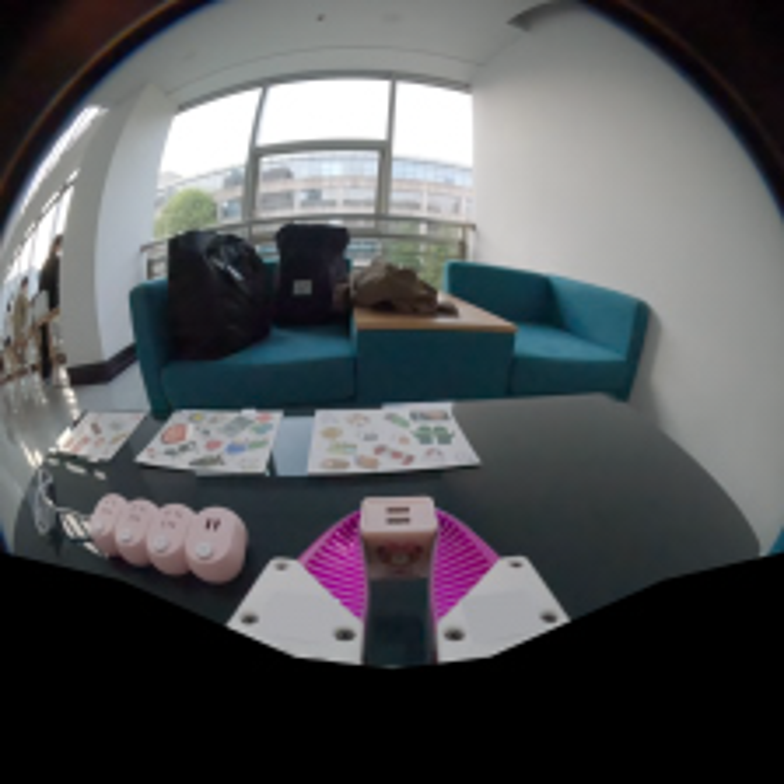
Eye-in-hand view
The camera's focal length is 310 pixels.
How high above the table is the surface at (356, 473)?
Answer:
Roughly 0.000 m
